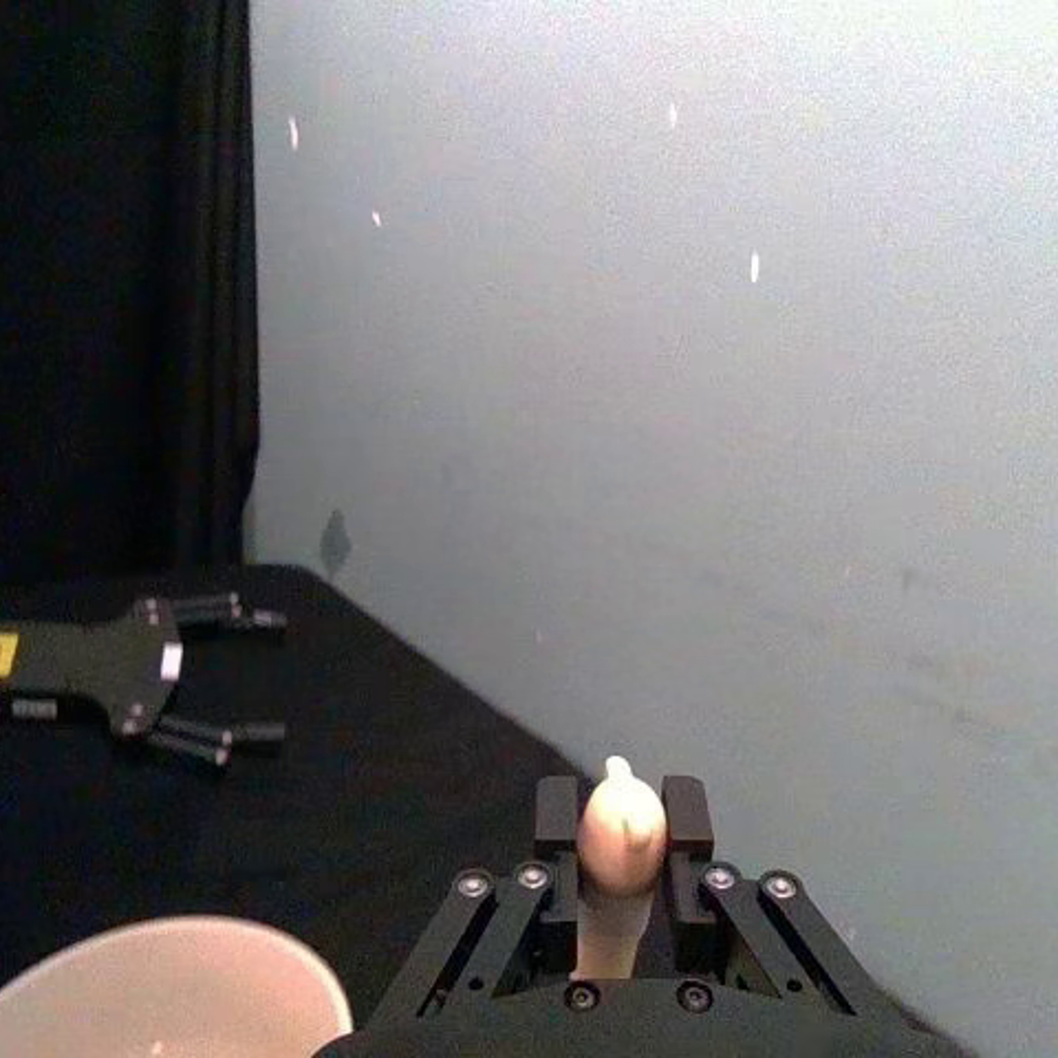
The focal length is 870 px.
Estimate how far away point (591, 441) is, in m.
0.60
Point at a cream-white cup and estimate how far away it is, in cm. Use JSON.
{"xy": [144, 986], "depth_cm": 33.8}
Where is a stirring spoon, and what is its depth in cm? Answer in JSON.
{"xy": [620, 838], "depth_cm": 14.6}
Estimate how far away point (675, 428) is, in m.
0.54
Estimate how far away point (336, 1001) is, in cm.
31.9
